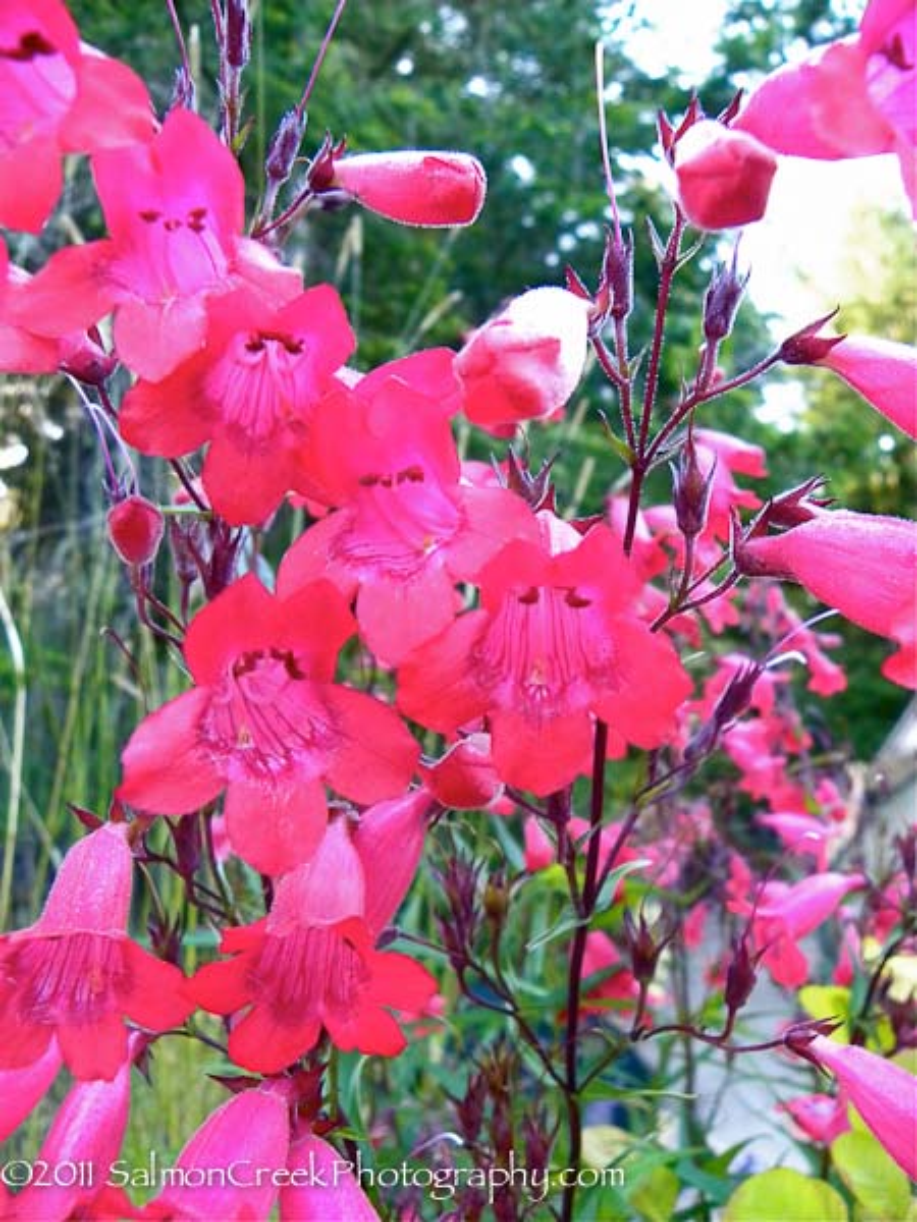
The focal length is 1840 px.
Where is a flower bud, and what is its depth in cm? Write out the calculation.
Position in the image: (416, 186)
Edge pixels: (335, 176), (483, 194)
Size in the image = √((483 − 335)² + (194 − 176)²) = 149 px
True size ≈ 1.6 cm
Distance from the camera = focal length × true size ÷ size in the image = 1840 × 1.6 ÷ 149 = 19.8 cm
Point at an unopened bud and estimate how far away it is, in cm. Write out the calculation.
Position in the image: (691, 491)
Edge pixels: (691, 436), (691, 536)
Size in the image = 536 − 436 = 100 px
True size ≈ 1.1 cm
Distance from the camera = focal length × true size ÷ size in the image = 1840 × 1.1 ÷ 100 = 20.2 cm
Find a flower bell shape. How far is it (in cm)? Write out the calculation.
Position in the image: (267, 726)
Edge pixels: (231, 844), (318, 583)
Size in the image = √((318 − 231)² + (844 − 583)²) = 275 px
True size ≈ 2.6 cm
Distance from the camera = focal length × true size ÷ size in the image = 1840 × 2.6 ÷ 275 = 17.4 cm
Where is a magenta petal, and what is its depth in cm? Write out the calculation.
Position in the image: (170, 760)
Edge pixels: (157, 813), (186, 693)
Size in the image = √((186 − 157)² + (813 − 693)²) = 123 px
True size ≈ 1.2 cm
Distance from the camera = focal length × true size ÷ size in the image = 1840 × 1.2 ÷ 123 = 18.0 cm
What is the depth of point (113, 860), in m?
0.188
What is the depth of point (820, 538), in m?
0.188
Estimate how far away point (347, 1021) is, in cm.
18.3
